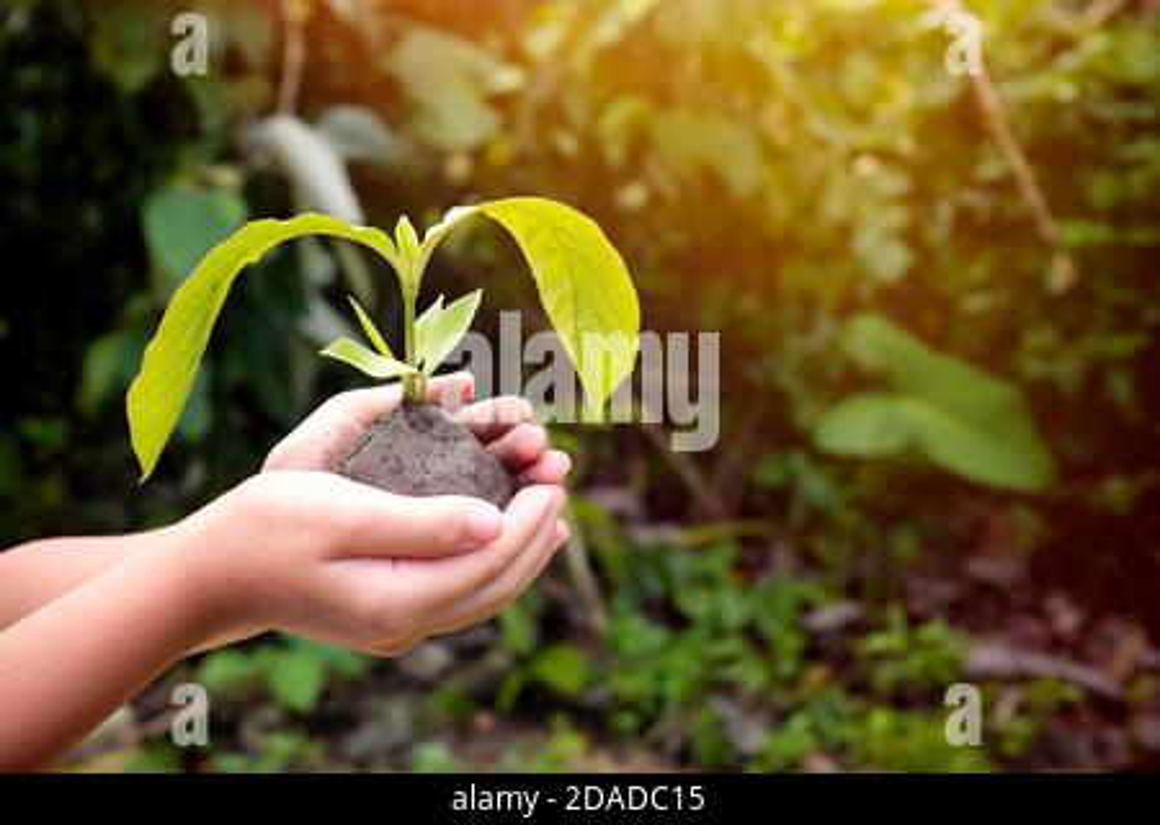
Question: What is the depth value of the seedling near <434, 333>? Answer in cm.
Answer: 78.8 cm

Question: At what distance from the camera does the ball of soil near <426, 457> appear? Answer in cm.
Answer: 77.3 cm

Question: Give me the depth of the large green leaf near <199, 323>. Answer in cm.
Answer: 76.8 cm

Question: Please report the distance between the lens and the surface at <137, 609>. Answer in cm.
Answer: 76.1 cm

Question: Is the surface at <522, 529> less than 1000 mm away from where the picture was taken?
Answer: yes

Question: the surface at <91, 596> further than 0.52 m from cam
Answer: yes

